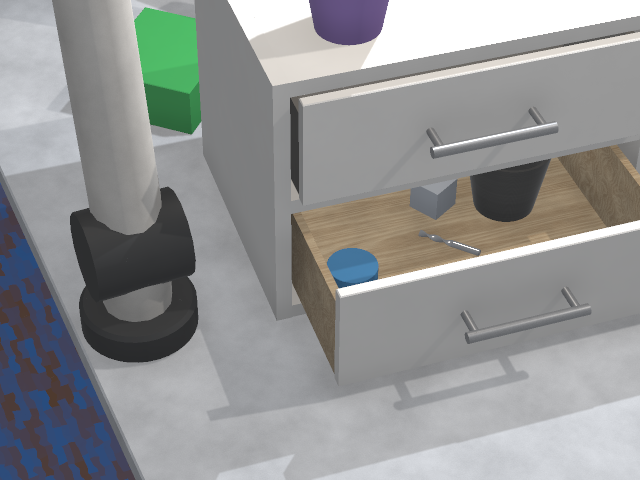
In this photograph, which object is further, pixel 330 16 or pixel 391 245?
pixel 391 245

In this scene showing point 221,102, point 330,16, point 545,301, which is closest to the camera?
point 330,16

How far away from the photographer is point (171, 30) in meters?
1.81

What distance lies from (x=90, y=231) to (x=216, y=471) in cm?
24.3

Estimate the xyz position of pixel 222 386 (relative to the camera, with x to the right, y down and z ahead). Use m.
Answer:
(-0.092, 0.138, 1.471)

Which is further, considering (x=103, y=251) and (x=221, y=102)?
(x=221, y=102)

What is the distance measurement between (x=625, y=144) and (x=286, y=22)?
1.258 feet

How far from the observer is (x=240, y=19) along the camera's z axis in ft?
4.67

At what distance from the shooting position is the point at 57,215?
1652mm

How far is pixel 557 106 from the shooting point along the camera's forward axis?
1.46m

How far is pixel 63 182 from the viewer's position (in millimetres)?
1692

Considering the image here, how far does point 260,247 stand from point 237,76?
17.4 cm

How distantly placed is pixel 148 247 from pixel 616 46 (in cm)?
46.4

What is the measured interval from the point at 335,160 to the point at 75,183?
395mm

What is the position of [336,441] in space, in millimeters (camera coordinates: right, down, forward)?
(15, 183, 1421)

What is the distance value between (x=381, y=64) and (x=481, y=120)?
12.2 cm

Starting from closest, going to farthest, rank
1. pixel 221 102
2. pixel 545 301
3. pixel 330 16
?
pixel 330 16, pixel 545 301, pixel 221 102

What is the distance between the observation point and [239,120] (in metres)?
1.51

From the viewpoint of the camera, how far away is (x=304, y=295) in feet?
4.96

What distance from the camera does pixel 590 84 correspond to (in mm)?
1451

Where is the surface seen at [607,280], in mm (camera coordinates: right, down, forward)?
(270, 38, 1474)

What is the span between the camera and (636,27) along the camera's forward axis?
56.68 inches

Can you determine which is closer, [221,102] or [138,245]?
[138,245]
